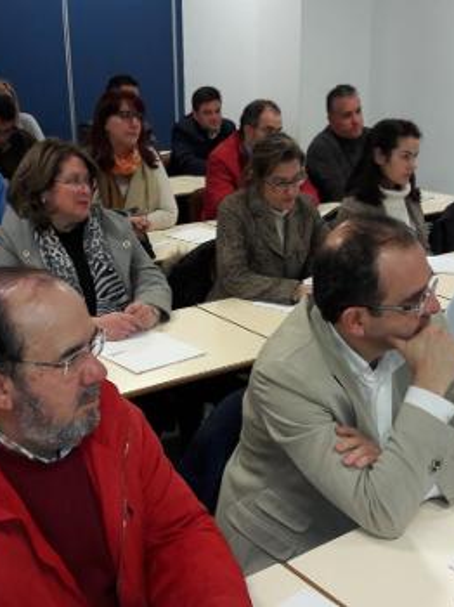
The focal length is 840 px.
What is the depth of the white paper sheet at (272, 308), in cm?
318.4
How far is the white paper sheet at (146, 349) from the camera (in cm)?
266.2
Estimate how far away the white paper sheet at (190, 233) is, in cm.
438.3
